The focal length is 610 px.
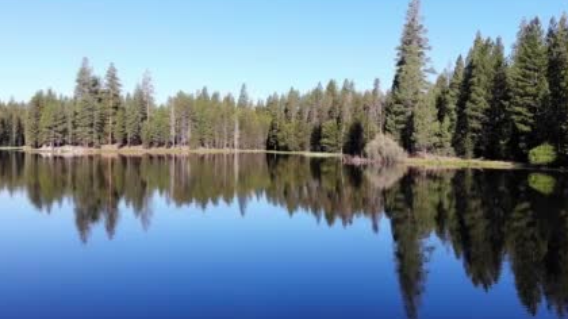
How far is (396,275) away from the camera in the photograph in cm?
2070

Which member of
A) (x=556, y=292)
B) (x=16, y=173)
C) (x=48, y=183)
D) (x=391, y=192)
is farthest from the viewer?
(x=16, y=173)

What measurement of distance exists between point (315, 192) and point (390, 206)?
36.0 feet

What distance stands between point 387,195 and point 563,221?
1558cm

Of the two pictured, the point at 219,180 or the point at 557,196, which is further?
the point at 219,180

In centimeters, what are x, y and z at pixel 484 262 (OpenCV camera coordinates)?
(727, 375, 2173)

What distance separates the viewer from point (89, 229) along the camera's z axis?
3005cm

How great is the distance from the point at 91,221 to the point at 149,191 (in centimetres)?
1591

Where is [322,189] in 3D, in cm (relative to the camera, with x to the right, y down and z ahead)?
(319, 250, 5005)

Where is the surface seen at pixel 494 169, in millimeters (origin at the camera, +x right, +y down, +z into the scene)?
(25055, 1219, 71284)

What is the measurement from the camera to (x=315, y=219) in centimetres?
3425

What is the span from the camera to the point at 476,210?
34.4m

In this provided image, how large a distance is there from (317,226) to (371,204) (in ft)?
27.3

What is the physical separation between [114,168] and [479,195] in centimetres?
4894

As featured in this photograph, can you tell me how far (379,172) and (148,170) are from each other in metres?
27.3

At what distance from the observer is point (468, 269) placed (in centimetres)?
2095

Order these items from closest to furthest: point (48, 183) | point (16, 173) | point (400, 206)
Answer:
point (400, 206)
point (48, 183)
point (16, 173)

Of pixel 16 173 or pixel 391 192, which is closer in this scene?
pixel 391 192

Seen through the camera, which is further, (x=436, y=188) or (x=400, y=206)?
(x=436, y=188)

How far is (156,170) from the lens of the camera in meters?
73.3

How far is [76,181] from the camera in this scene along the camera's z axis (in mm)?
55256

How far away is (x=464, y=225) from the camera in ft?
97.8

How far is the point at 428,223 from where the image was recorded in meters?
30.7
